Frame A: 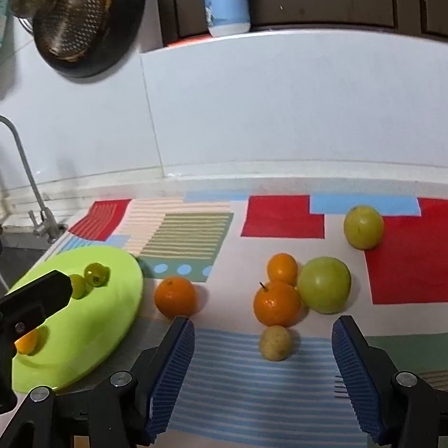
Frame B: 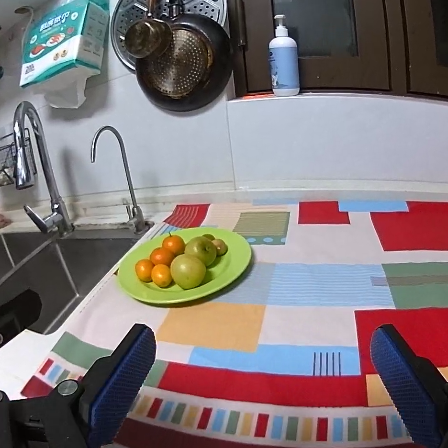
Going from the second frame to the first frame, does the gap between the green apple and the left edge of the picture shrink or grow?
Grow
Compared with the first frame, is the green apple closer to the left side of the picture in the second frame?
Yes
